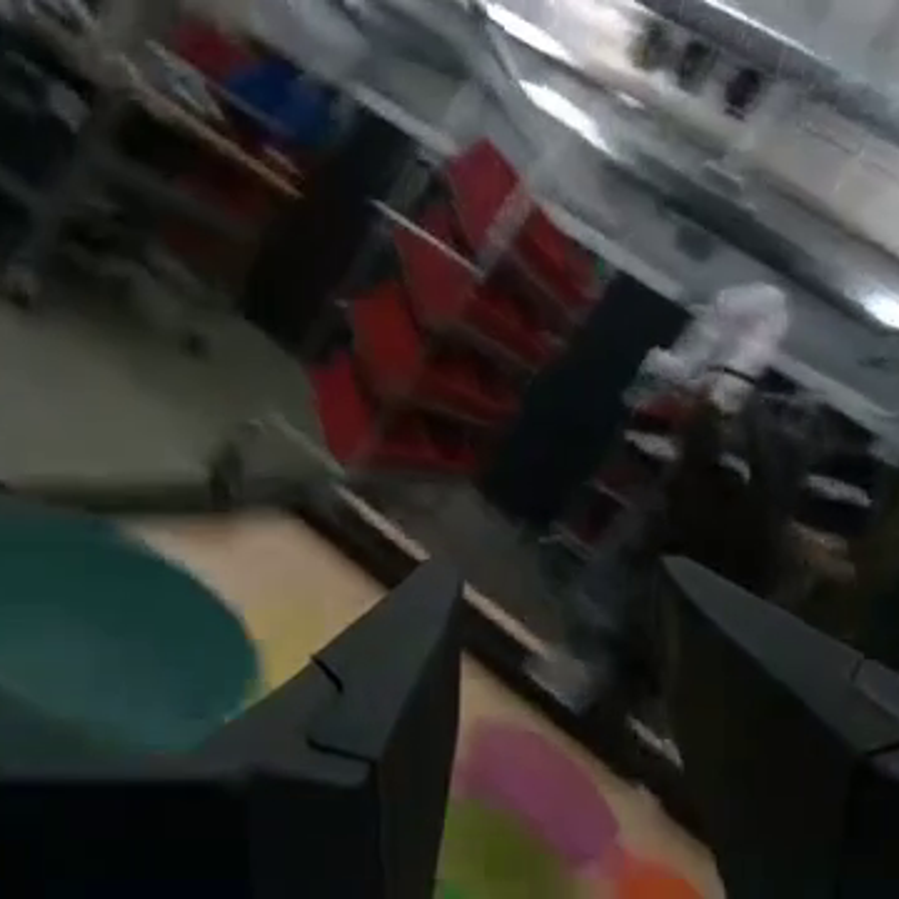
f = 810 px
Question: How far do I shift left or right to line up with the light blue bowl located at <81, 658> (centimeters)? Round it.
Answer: left 21

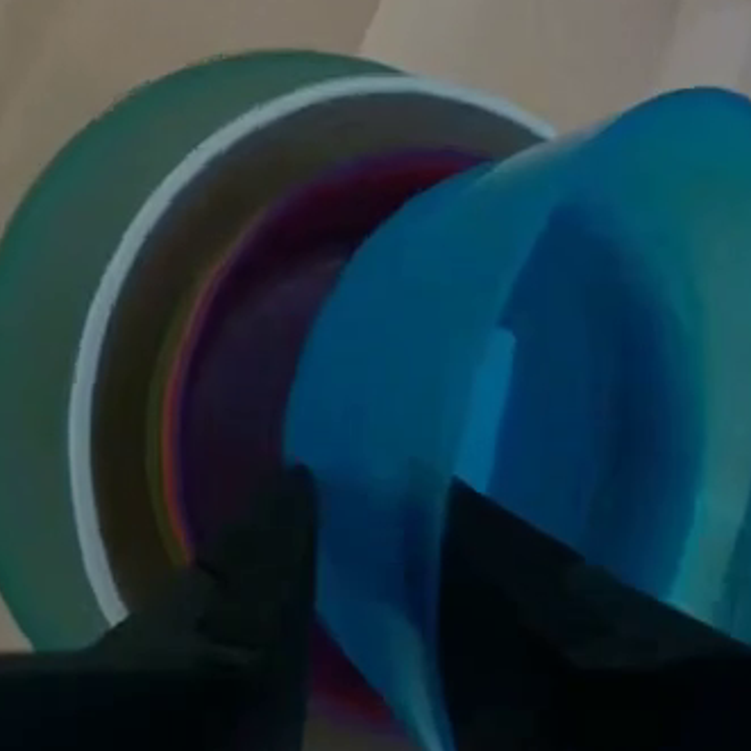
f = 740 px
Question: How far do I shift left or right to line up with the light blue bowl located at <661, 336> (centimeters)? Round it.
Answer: right 6

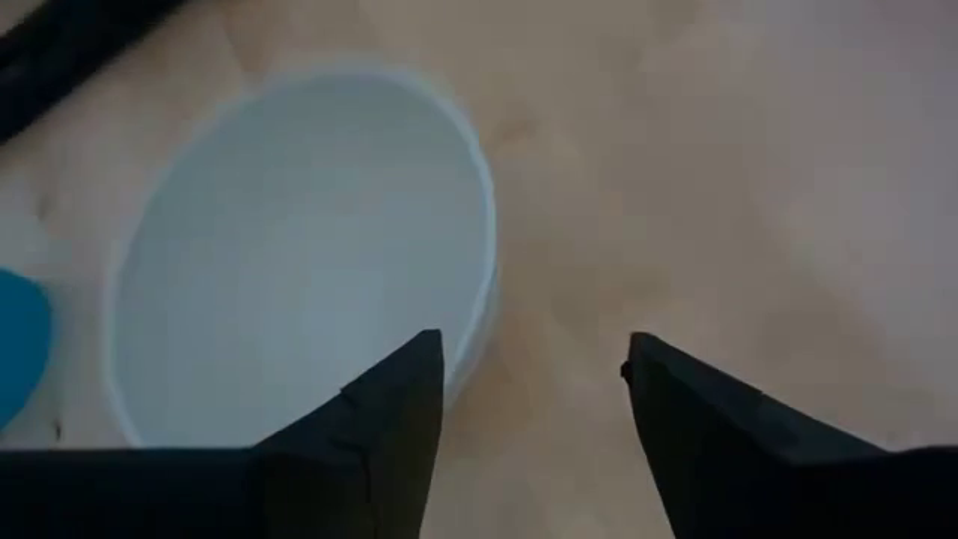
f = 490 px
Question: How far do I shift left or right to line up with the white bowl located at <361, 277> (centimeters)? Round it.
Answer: left 6

